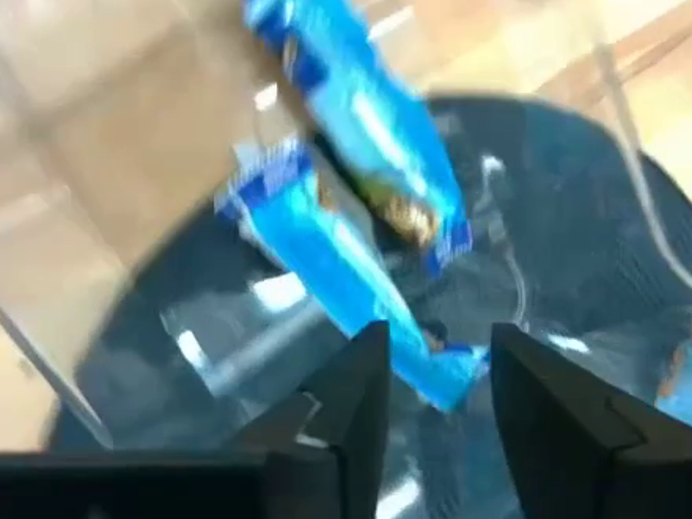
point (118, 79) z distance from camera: 18.6 cm.
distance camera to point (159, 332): 20.0 cm.
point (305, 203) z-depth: 18.3 cm.
